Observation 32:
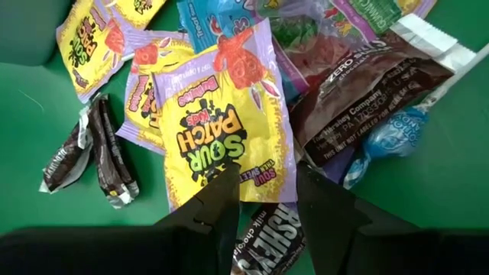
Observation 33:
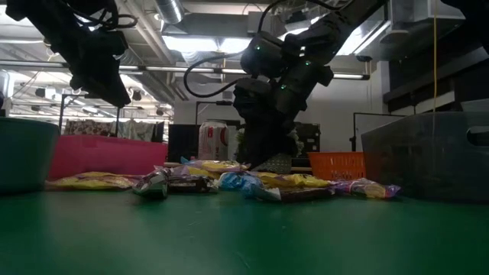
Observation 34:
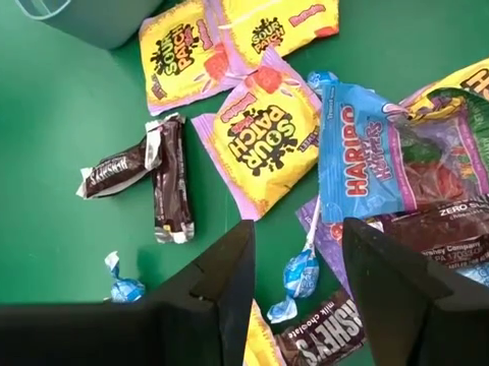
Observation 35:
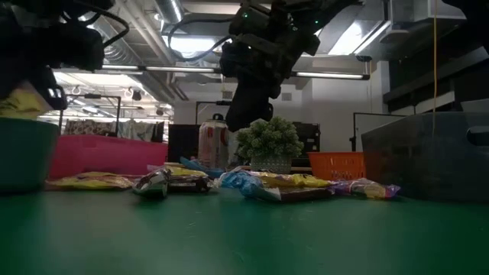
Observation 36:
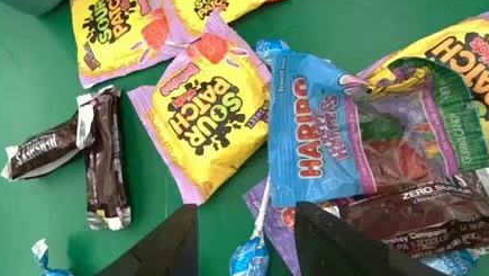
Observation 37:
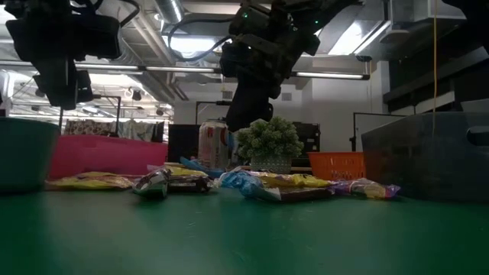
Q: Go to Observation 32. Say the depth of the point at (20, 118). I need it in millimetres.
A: roughly 259 millimeters
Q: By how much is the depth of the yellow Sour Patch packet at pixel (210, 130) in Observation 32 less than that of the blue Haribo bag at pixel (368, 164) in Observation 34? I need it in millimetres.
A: 50 millimeters
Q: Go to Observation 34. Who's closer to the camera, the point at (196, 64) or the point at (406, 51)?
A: the point at (406, 51)
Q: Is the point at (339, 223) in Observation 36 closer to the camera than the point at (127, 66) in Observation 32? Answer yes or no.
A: yes
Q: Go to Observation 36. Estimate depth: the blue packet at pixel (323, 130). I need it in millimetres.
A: roughly 176 millimeters
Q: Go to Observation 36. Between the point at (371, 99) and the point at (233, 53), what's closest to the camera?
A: the point at (371, 99)
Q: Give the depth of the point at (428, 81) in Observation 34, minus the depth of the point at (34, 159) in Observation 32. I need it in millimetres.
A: -61 millimeters
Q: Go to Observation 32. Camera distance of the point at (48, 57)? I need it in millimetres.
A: roughly 231 millimeters
